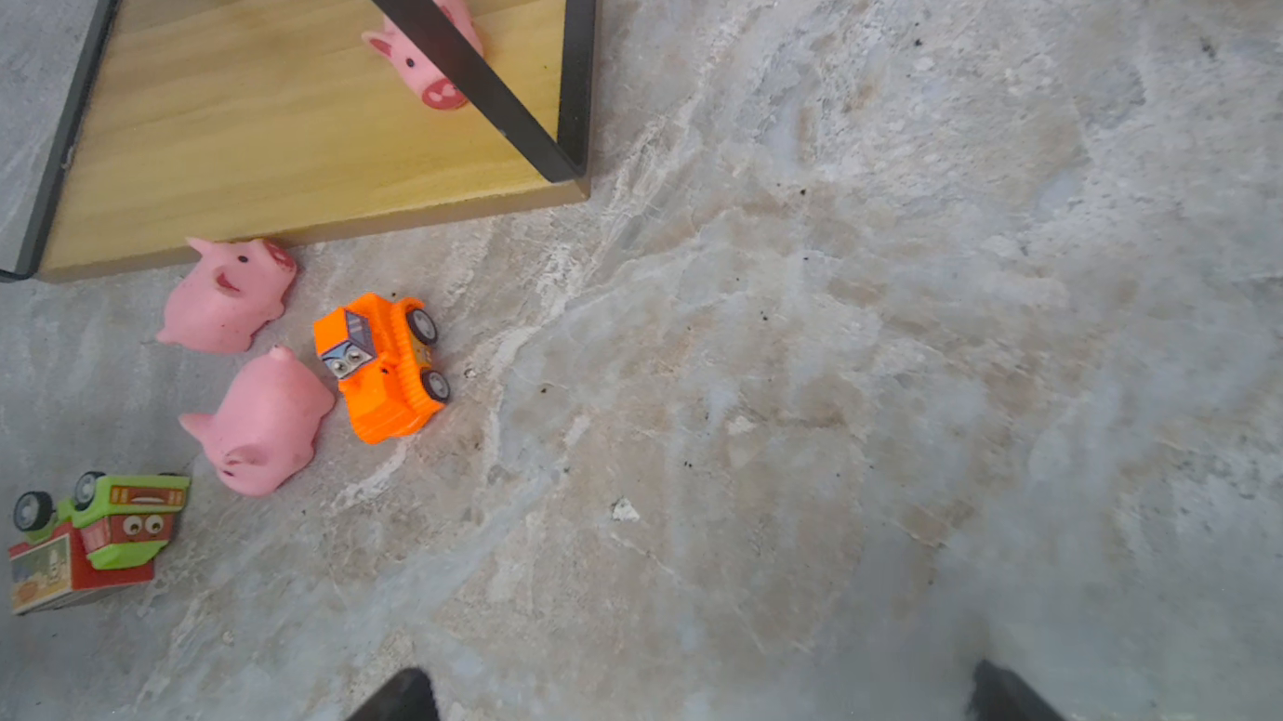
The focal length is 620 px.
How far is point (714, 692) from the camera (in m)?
0.168
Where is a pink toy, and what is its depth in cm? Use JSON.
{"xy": [258, 438], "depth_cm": 21.0}
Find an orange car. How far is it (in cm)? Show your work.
Position in the image: (376, 337)
Edge pixels: (357, 299), (419, 428)
Span in pixels = sqrt((419 - 357)^2 + (428 - 299)^2) = 143 px
Real span: about 4.7 cm
Distance from the camera = focal length * real span / span in pixels = 620 * 4.7 / 143 = 20.4 cm
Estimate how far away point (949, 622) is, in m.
0.157
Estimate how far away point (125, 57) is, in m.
0.317
